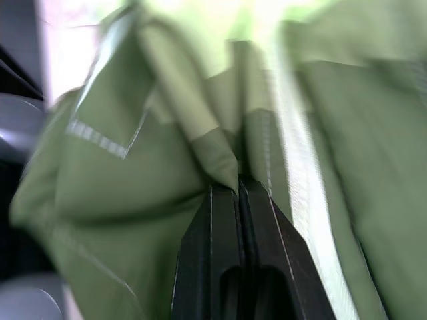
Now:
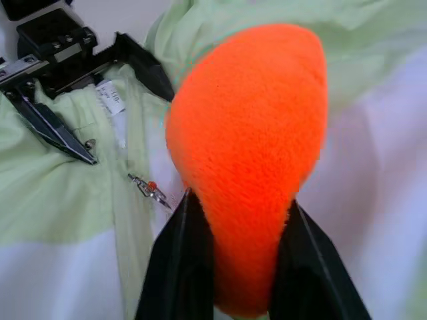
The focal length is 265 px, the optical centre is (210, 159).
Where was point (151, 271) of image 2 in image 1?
on the gripper
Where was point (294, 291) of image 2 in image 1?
on the gripper
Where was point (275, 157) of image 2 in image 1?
out of view
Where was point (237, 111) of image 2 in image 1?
out of view
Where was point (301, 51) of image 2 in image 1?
out of view
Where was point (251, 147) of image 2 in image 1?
out of view
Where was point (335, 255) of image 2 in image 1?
on the gripper
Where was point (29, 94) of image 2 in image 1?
out of view
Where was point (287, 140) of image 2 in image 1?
out of view
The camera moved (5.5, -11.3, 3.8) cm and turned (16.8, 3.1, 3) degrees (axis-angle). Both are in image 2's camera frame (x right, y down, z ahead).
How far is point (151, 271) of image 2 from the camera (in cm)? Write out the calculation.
Same point in image 1: it moves with the camera, so can't triangulate
Depth by eye ~ 5.9 cm
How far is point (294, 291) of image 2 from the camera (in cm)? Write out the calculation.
Same point in image 1: it moves with the camera, so can't triangulate
Depth by eye ~ 6.0 cm
